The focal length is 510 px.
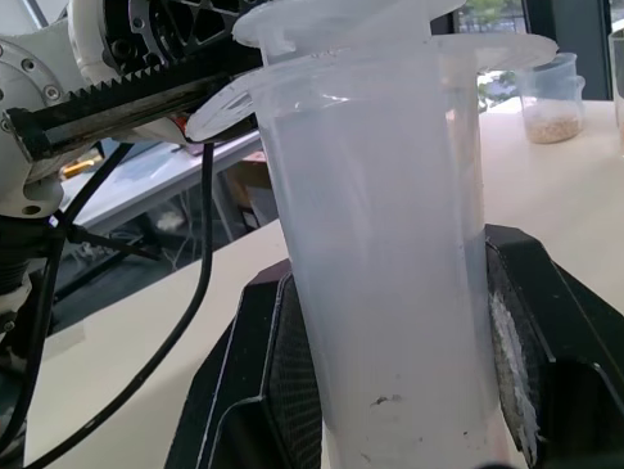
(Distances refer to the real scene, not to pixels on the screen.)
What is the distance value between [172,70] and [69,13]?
0.240 ft

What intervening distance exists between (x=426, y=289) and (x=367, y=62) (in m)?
0.034

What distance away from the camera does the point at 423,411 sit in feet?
0.266

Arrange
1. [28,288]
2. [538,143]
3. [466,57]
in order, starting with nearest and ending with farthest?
[466,57], [28,288], [538,143]

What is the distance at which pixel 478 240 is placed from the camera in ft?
0.256

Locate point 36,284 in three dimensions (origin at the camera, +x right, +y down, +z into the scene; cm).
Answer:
(-13.6, 2.5, 25.7)

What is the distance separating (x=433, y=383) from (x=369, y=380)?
1.0 cm

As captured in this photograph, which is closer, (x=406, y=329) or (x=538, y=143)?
(x=406, y=329)

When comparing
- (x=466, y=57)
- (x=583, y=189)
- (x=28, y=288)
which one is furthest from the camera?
(x=583, y=189)

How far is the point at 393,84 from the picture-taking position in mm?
69

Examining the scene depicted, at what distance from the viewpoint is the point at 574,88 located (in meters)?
0.579

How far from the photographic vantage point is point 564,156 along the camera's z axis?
1.831 feet

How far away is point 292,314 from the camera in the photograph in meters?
0.079

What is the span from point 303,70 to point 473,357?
0.052 m

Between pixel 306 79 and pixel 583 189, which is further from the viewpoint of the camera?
pixel 583 189

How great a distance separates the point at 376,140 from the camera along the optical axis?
71 millimetres

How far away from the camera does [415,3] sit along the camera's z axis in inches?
2.83

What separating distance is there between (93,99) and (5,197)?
113 millimetres

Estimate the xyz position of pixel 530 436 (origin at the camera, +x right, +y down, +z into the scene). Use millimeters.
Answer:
(30, 27, 66)

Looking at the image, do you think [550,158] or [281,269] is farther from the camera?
[550,158]

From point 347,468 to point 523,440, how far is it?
3.1 centimetres

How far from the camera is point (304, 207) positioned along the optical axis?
7.6cm

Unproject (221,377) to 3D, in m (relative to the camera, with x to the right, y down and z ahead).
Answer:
(-0.012, 0.018, 0.066)
